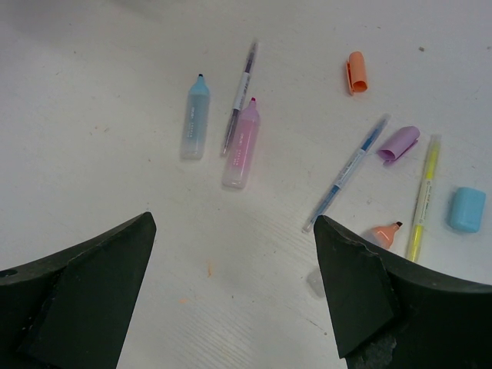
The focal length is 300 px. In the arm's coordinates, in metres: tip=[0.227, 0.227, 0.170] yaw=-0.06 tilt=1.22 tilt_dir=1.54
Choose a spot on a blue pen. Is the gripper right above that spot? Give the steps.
Blue pen: pixel (349, 168)
Spot straight below the gripper: (253, 256)
Gap right in the image: about 0.100 m
Gap up in the image: about 0.088 m
Image right, in the arm's axes = (cos(yaw), sin(yaw)) = (cos(-0.06), sin(-0.06)) = (0.998, -0.060)
Image up, in the arm's axes = (-sin(yaw), cos(yaw)) = (0.060, 0.998)
Move = gap right * image right + gap up * image up = 0.100 * (0.998, -0.060) + 0.088 * (0.060, 0.998) = (0.105, 0.082) m
Target = tip + move = (0.227, 0.227) + (0.105, 0.082) = (0.332, 0.309) m
Distance to move = sqrt(0.105^2 + 0.082^2) = 0.133 m
Lined up (within 0.02 m)? 0.133 >= 0.02, so no
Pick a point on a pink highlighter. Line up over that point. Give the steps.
Pink highlighter: pixel (240, 159)
Spot straight below the gripper: (253, 256)
Gap right in the image: about -0.012 m
Gap up in the image: about 0.097 m
Image right, in the arm's axes = (cos(yaw), sin(yaw)) = (cos(-0.06), sin(-0.06)) = (0.998, -0.060)
Image up, in the arm's axes = (-sin(yaw), cos(yaw)) = (0.060, 0.998)
Move = gap right * image right + gap up * image up = -0.012 * (0.998, -0.060) + 0.097 * (0.060, 0.998) = (-0.006, 0.098) m
Target = tip + move = (0.227, 0.227) + (-0.006, 0.098) = (0.221, 0.325) m
Distance to move = sqrt((-0.006)^2 + 0.098^2) = 0.098 m
Lined up before moving (within 0.02 m)? 0.098 >= 0.02, so no
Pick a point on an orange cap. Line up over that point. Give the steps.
Orange cap: pixel (356, 65)
Spot straight below the gripper: (253, 256)
Gap right in the image: about 0.114 m
Gap up in the image: about 0.200 m
Image right, in the arm's axes = (cos(yaw), sin(yaw)) = (cos(-0.06), sin(-0.06)) = (0.998, -0.060)
Image up, in the arm's axes = (-sin(yaw), cos(yaw)) = (0.060, 0.998)
Move = gap right * image right + gap up * image up = 0.114 * (0.998, -0.060) + 0.200 * (0.060, 0.998) = (0.126, 0.193) m
Target = tip + move = (0.227, 0.227) + (0.126, 0.193) = (0.353, 0.420) m
Distance to move = sqrt(0.126^2 + 0.193^2) = 0.230 m
Lined up before moving (within 0.02 m)? 0.230 >= 0.02, so no
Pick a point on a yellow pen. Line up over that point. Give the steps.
Yellow pen: pixel (434, 146)
Spot straight below the gripper: (253, 256)
Gap right in the image: about 0.188 m
Gap up in the image: about 0.109 m
Image right, in the arm's axes = (cos(yaw), sin(yaw)) = (cos(-0.06), sin(-0.06)) = (0.998, -0.060)
Image up, in the arm's axes = (-sin(yaw), cos(yaw)) = (0.060, 0.998)
Move = gap right * image right + gap up * image up = 0.188 * (0.998, -0.060) + 0.109 * (0.060, 0.998) = (0.194, 0.098) m
Target = tip + move = (0.227, 0.227) + (0.194, 0.098) = (0.421, 0.325) m
Distance to move = sqrt(0.194^2 + 0.098^2) = 0.217 m
Lined up before moving (within 0.02 m)? 0.217 >= 0.02, so no
